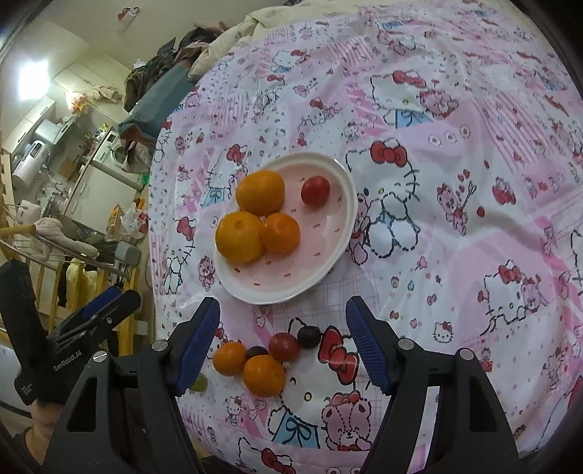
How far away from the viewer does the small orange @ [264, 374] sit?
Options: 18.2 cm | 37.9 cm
18.2 cm
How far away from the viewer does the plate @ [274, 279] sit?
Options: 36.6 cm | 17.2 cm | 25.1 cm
25.1 cm
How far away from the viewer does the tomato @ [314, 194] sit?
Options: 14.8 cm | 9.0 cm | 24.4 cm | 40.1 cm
24.4 cm
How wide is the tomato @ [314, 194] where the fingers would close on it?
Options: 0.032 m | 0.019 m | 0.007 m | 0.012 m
0.032 m
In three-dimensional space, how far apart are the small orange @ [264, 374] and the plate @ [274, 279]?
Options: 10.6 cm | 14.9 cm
10.6 cm
